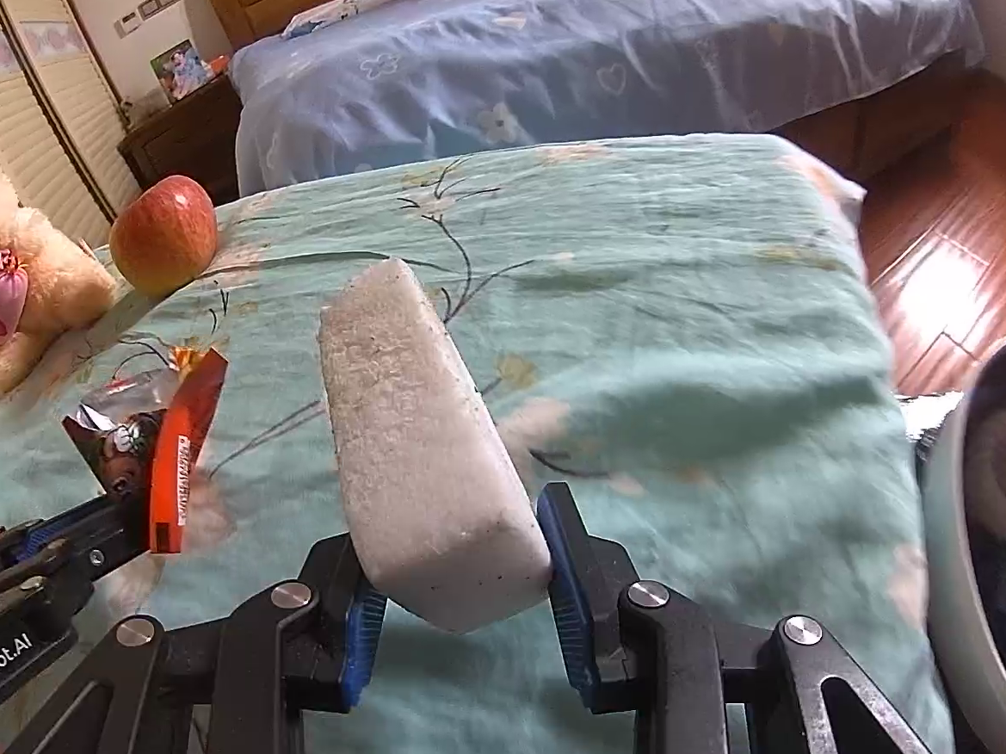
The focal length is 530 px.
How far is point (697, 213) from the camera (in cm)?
23.6
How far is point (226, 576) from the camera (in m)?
0.173
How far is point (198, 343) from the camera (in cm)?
30.1
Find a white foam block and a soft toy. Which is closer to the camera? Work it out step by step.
White foam block: at (440, 515), depth ≈ 7.7 cm
Soft toy: at (28, 286), depth ≈ 36.0 cm
Compare the depths: 7.7 < 36.0
Closer to the camera: white foam block
